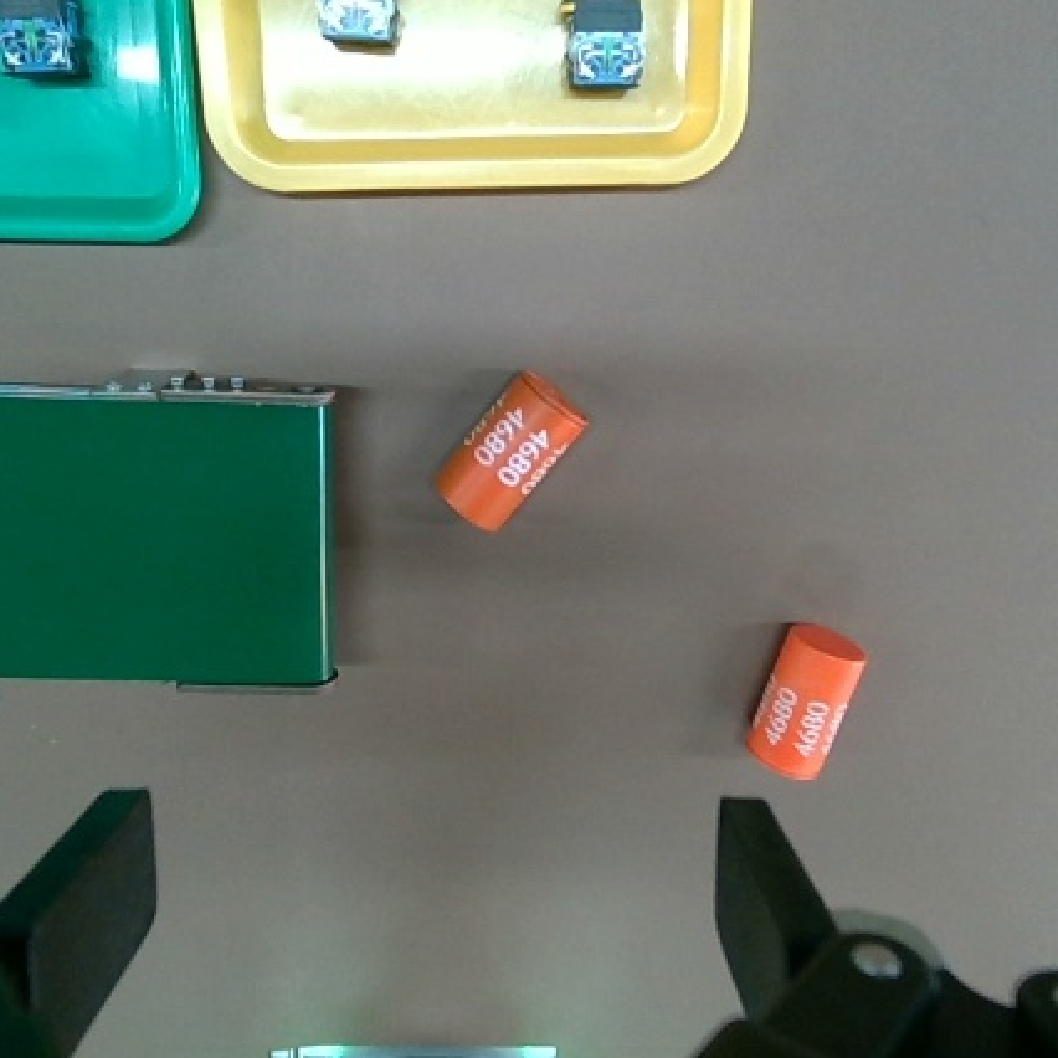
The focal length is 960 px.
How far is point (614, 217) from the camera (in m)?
0.510
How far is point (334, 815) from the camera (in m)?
0.606
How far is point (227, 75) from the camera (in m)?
0.463
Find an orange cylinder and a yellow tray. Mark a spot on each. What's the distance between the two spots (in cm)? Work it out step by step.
Orange cylinder: at (532, 423), depth ≈ 50.3 cm
Yellow tray: at (470, 108), depth ≈ 49.3 cm
Offset across the image ≈ 16.5 cm
Depth offset = 50.3 - 49.3 = 1.0 cm
Total distance = √(offset across the image² + depth offset²) = √(16.5² + 1.0²) = 16.5 cm
